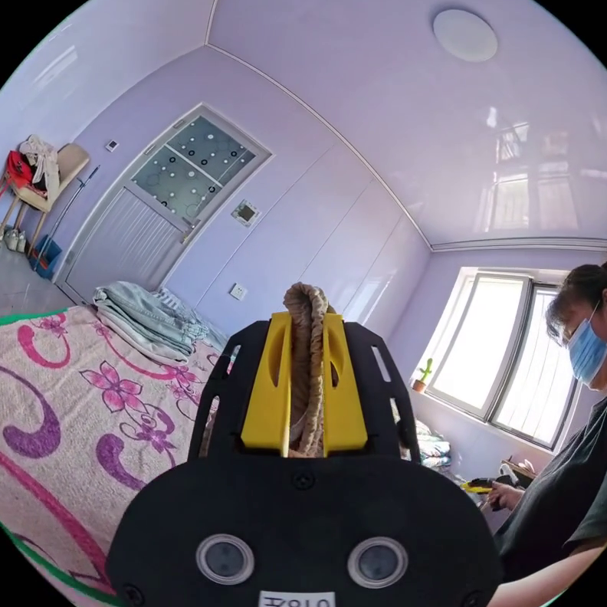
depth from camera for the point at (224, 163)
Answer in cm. Around 198 cm.
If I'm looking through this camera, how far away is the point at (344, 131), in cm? Around 223 cm.
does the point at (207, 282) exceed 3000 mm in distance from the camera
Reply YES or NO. NO.
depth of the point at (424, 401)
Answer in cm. Around 215 cm.
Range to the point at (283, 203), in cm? Around 225 cm.
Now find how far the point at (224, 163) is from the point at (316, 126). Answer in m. Around 1.30 m.
